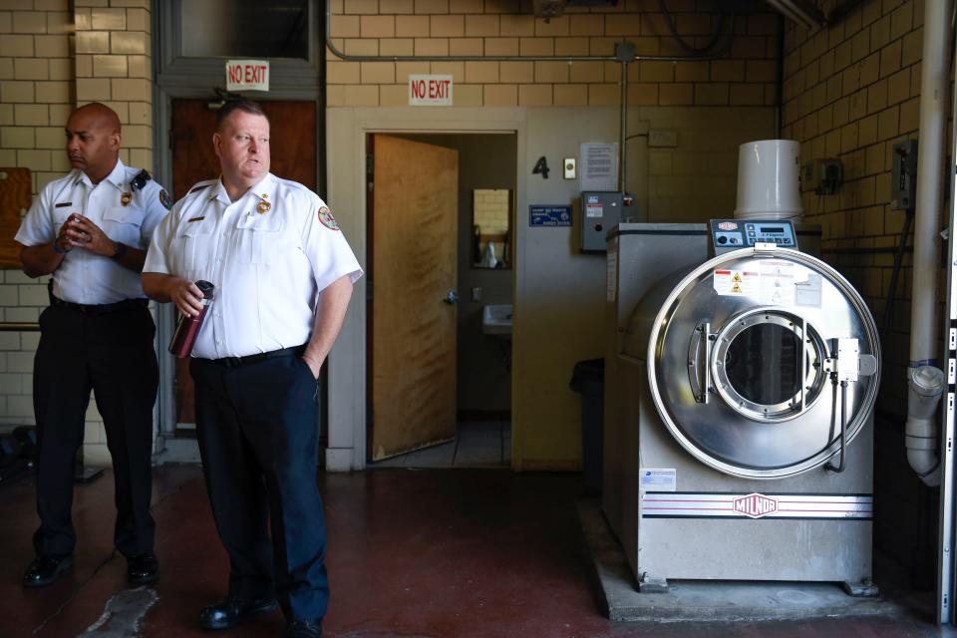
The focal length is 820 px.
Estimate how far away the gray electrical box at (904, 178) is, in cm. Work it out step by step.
Edges: (905, 139), (903, 210)
Real size ≈ 28.4 cm
Size in the image = √((905 − 903)² + (210 − 139)²) = 71 px
Depth = focal length × real size / size in the image = 820 × 28.4 / 71 = 328.0 cm
